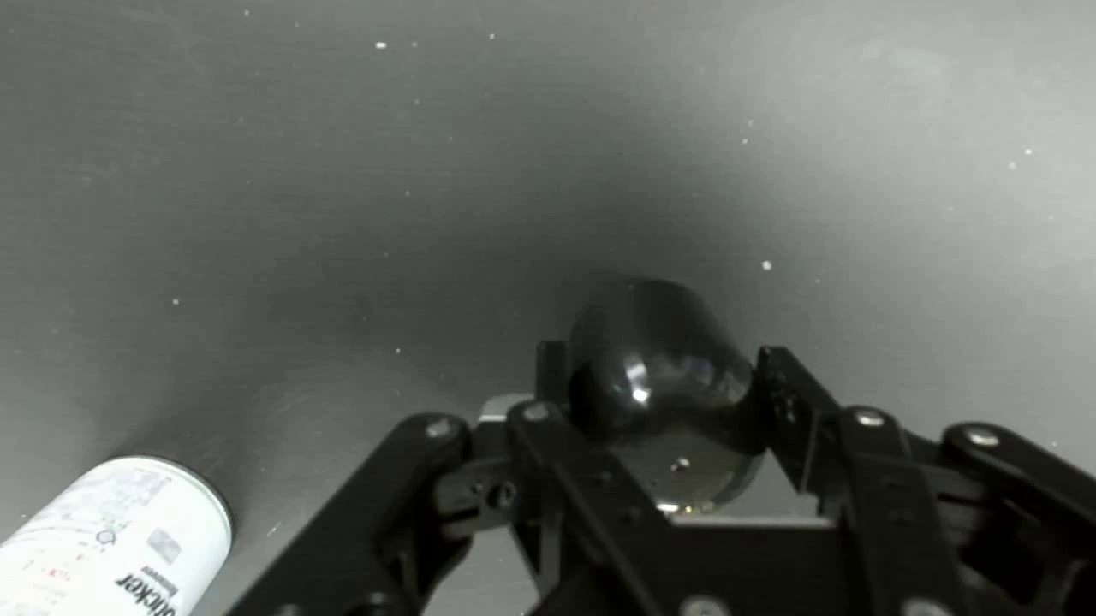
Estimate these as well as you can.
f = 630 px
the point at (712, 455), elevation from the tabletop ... 0.052 m
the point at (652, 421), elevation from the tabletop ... 0.052 m
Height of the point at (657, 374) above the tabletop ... 0.046 m
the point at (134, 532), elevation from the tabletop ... 0.031 m
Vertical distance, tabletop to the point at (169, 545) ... 0.027 m
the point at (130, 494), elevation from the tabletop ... 0.019 m
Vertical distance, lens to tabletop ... 0.176 m
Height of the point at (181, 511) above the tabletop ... 0.016 m
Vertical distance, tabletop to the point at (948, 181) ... 0.000 m
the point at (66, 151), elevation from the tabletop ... 0.000 m
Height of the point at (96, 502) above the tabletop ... 0.025 m
